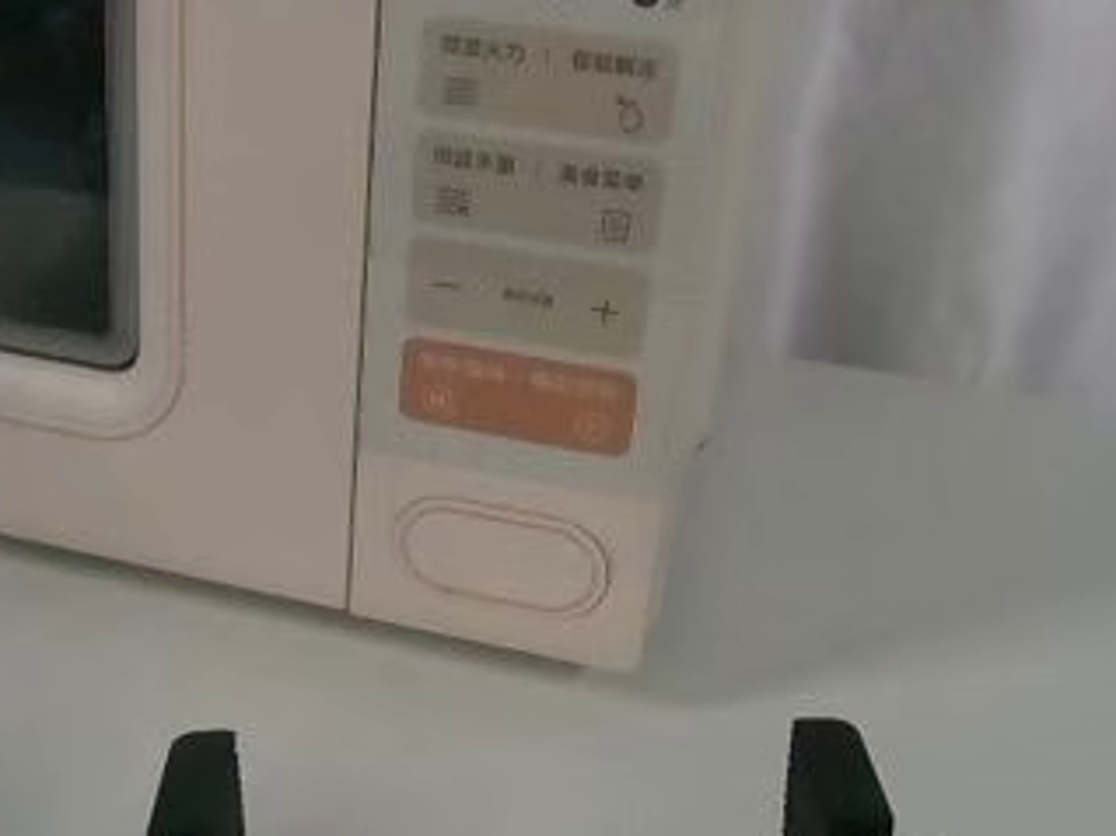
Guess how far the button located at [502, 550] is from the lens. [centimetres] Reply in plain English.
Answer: The button located at [502, 550] appears at a camera distance of 35.7 centimetres.
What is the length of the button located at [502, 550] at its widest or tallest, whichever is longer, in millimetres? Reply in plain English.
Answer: Based on the photo, the length of the button located at [502, 550] is estimated at 56 millimetres.
